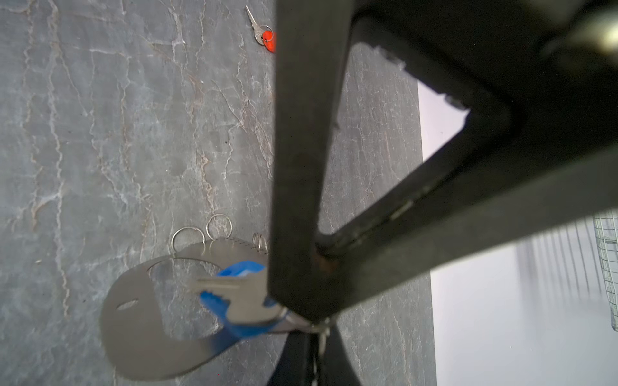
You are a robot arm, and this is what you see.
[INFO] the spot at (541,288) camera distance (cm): 42.4
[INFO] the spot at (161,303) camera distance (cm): 16.5
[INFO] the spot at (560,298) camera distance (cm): 40.6
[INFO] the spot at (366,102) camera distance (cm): 40.2
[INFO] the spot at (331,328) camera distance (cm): 7.4
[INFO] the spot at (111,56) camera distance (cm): 16.0
